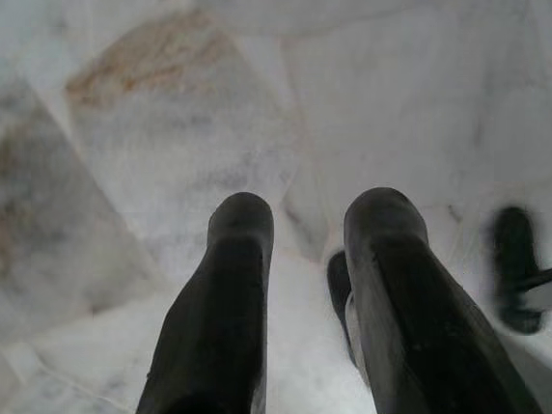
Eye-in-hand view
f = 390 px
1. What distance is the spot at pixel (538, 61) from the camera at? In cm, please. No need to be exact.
It's about 57 centimeters away.
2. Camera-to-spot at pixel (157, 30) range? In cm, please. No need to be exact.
About 60 centimeters from the camera.
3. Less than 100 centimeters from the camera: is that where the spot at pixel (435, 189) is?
yes
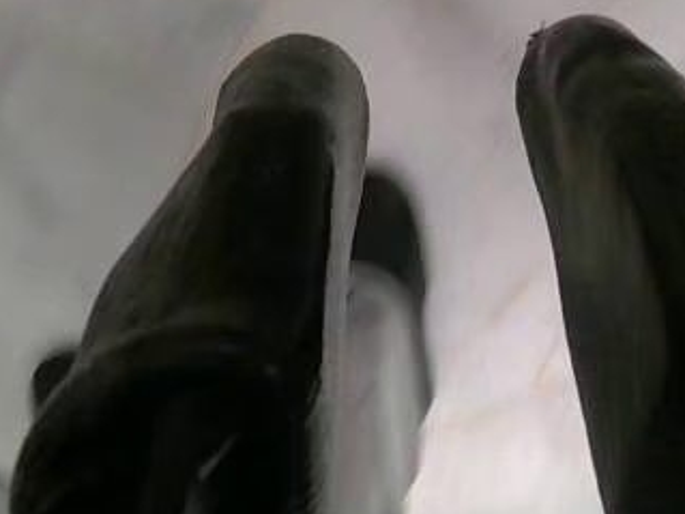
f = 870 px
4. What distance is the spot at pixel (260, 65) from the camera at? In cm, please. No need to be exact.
It's about 10 centimeters away.
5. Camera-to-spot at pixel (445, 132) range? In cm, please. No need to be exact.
About 60 centimeters from the camera.
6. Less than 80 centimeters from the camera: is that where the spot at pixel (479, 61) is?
yes
